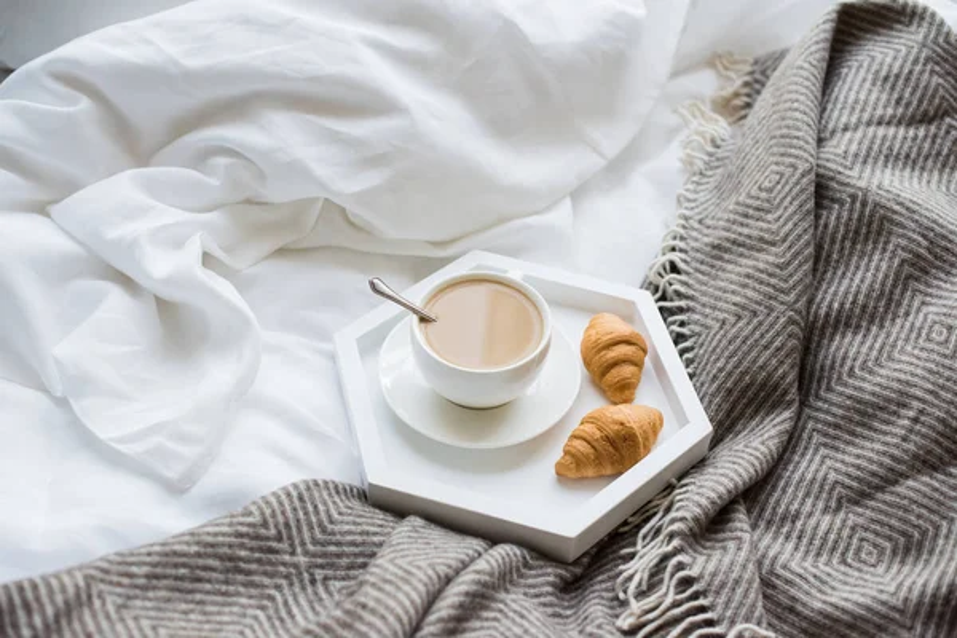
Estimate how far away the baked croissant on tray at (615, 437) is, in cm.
69.4
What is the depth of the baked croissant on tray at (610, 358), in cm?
75.4
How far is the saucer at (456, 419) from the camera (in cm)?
74.2
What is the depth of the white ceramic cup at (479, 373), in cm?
70.0
